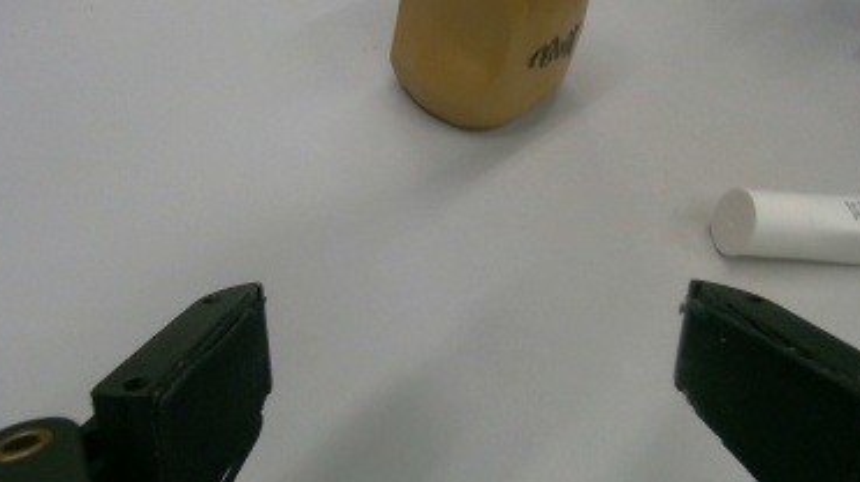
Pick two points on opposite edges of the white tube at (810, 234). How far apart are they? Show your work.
Actual size ≈ 2.2 cm
Endpoints: (809, 258), (813, 196)
Size in pixels = √((813 − 809)² + (258 − 196)²) = 62 px
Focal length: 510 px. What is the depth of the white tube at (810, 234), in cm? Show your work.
Distance from the camera = focal length × actual size / size in pixels = 510 × 2.2 / 62 = 18.1 cm
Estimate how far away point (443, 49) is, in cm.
19.5
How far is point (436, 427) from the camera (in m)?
0.146
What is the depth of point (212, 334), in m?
0.074
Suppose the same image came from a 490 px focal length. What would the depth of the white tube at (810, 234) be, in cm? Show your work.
Distance from the camera = focal length × actual size / size in pixels = 490 × 2.2 / 62 = 17.4 cm
